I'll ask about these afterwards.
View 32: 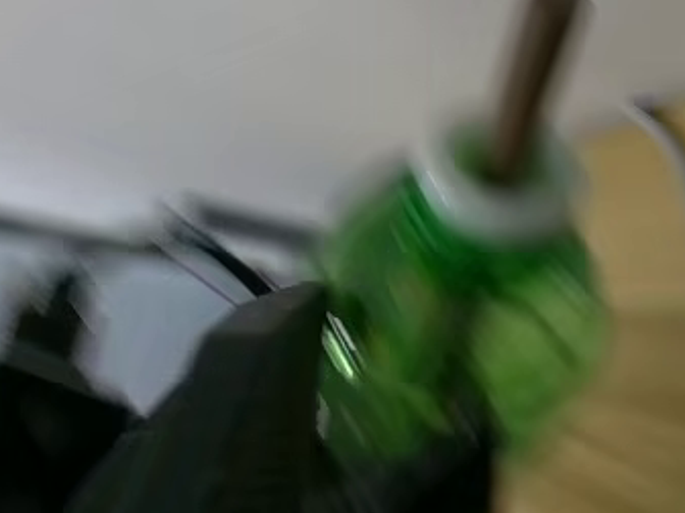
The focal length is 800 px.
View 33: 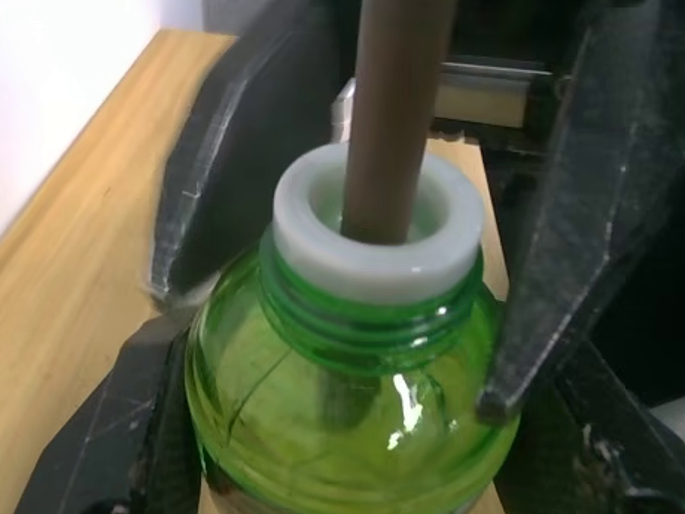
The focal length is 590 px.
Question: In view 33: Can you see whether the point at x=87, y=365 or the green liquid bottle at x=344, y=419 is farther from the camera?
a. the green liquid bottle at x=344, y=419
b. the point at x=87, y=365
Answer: b

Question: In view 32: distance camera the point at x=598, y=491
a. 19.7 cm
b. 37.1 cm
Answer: b

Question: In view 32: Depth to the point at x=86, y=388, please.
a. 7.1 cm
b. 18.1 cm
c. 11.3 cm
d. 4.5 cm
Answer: b

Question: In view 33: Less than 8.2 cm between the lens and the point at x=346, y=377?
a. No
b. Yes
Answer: b

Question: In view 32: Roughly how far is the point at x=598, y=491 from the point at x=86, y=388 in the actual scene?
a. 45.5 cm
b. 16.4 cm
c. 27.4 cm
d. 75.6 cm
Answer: c

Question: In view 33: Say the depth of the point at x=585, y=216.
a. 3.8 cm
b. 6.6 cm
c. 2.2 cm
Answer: b

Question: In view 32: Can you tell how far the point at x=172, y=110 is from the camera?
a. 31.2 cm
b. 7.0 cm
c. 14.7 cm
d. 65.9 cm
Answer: d

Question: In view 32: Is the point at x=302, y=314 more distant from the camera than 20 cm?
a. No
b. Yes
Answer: a

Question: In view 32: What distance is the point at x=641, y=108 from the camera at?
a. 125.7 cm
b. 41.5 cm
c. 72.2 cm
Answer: b

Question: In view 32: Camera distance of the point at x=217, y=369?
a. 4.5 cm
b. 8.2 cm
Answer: b

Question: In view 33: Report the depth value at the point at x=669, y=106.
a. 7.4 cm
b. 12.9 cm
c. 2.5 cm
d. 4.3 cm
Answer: a

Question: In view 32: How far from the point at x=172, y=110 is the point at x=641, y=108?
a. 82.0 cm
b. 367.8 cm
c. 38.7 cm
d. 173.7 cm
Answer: c

